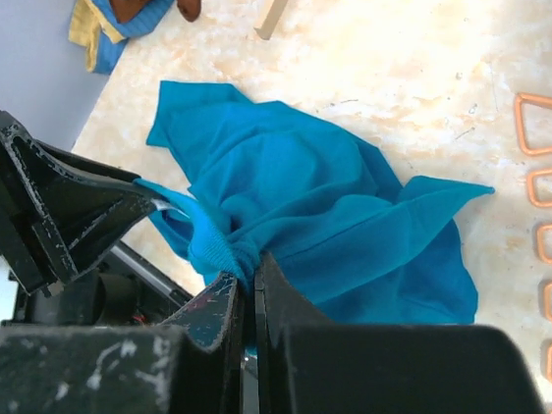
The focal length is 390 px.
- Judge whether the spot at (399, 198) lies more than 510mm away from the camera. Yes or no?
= No.
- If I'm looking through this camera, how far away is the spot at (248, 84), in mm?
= 483
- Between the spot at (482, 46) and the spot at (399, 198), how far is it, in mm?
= 176
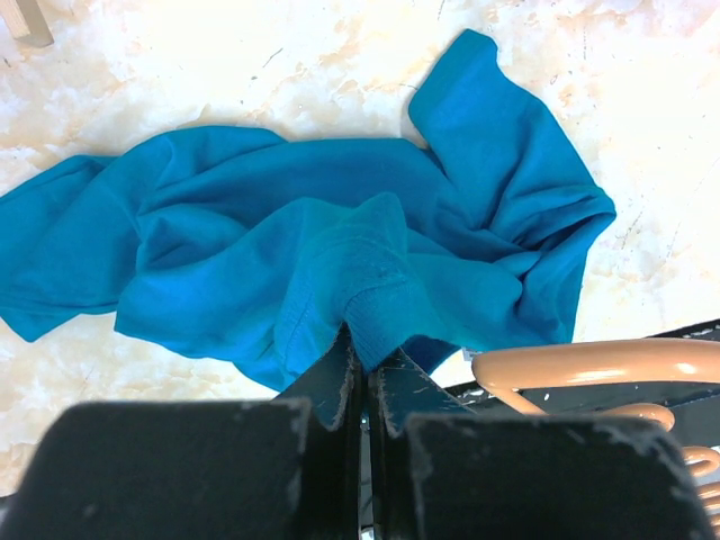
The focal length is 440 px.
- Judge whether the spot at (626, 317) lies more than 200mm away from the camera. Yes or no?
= Yes.
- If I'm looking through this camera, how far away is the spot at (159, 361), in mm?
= 350
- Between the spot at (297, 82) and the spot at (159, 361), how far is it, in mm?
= 240
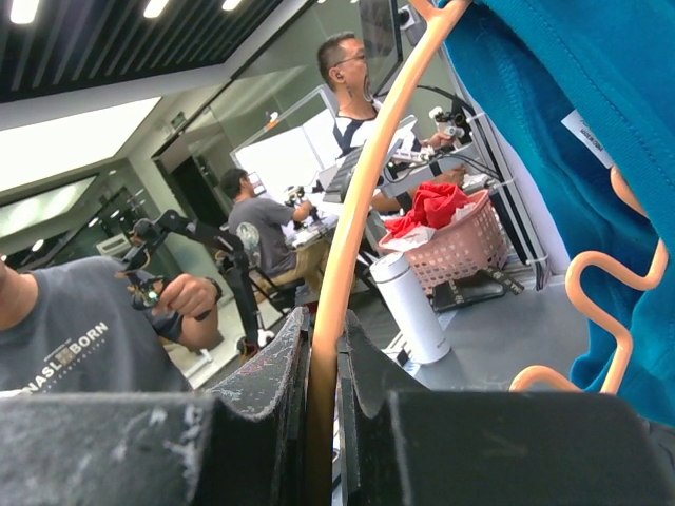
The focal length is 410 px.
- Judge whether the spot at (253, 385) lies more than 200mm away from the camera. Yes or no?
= No.
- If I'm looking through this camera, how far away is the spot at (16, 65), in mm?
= 3093
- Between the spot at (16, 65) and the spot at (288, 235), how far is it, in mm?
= 2454
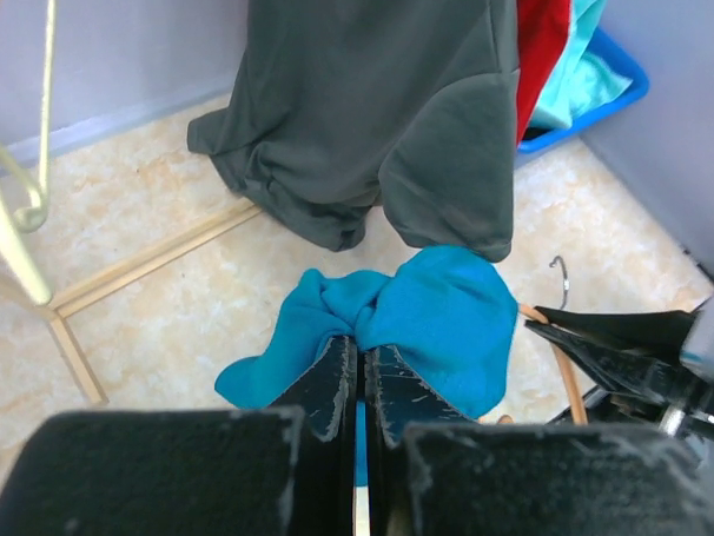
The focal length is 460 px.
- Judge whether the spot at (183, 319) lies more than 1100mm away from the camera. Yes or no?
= No.
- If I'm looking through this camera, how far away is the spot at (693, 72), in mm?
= 665
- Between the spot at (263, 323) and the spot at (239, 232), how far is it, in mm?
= 144
